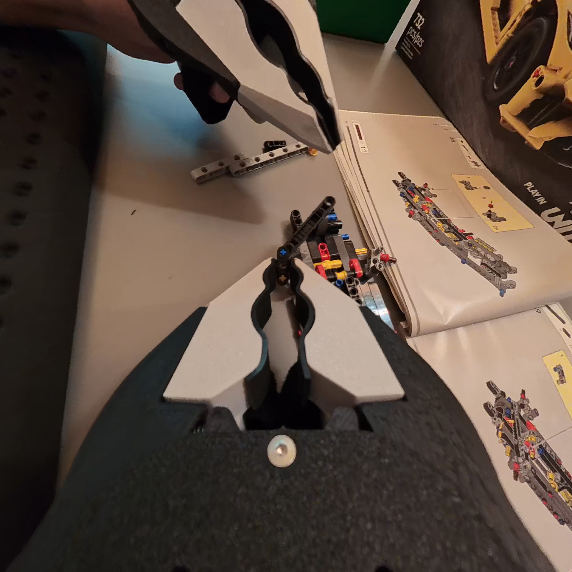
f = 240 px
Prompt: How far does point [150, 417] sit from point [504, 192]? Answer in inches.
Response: That's roughly 15.4 inches.

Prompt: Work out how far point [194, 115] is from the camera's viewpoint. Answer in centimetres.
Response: Somewhere near 23.4 centimetres.

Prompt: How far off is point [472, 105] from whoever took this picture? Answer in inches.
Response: Looks like 11.8 inches.

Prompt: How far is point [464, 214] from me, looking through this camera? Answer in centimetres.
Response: Its depth is about 25.5 centimetres.

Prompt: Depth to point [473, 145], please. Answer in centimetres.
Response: The camera is 31.1 centimetres from point [473, 145].

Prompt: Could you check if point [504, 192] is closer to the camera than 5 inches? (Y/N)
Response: N

